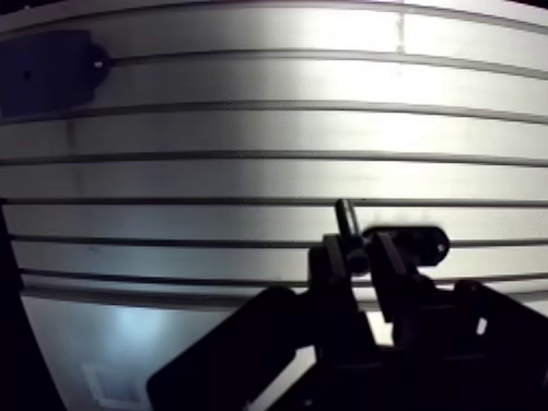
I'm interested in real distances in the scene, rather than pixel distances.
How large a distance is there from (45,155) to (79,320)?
21.8 cm

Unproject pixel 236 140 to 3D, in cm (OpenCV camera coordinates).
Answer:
(-3.7, -6.4, 41.1)

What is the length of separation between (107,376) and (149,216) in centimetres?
26.5

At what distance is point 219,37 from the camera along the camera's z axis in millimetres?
375

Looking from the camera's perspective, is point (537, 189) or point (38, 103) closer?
point (38, 103)

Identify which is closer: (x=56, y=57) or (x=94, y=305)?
(x=56, y=57)

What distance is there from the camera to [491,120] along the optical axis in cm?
39.1

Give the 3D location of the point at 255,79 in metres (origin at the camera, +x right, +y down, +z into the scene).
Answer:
(-0.018, -0.120, 0.388)

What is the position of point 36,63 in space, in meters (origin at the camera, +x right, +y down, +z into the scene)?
(-0.213, -0.127, 0.318)

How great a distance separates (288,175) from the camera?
1.387ft

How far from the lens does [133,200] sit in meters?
0.443

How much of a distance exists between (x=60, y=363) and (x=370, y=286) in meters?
0.447

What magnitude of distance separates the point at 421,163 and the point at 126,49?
32.1cm

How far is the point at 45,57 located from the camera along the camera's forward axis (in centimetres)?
31.6

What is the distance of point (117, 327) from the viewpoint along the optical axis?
49.3cm

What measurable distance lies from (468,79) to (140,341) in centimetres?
49.2

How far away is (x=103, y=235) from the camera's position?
0.457 meters

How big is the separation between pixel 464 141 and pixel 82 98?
0.386m

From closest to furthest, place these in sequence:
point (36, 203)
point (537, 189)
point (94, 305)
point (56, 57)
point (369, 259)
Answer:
1. point (369, 259)
2. point (56, 57)
3. point (537, 189)
4. point (36, 203)
5. point (94, 305)

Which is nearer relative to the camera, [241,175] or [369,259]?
[369,259]

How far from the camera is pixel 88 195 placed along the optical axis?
0.439 metres

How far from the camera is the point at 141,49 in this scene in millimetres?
380

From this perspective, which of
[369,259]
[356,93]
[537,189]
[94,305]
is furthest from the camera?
[94,305]
